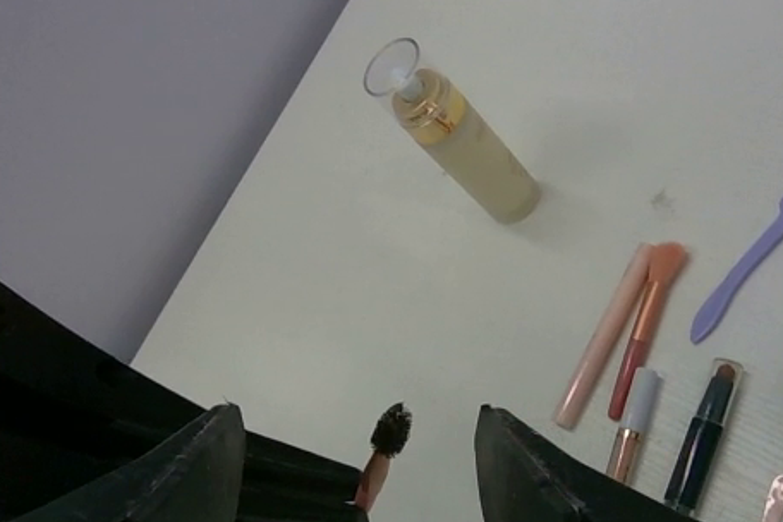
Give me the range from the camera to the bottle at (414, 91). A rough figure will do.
The camera is 41 centimeters from the bottle at (414, 91).
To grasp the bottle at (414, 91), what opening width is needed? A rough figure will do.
I'd say 4 centimeters.
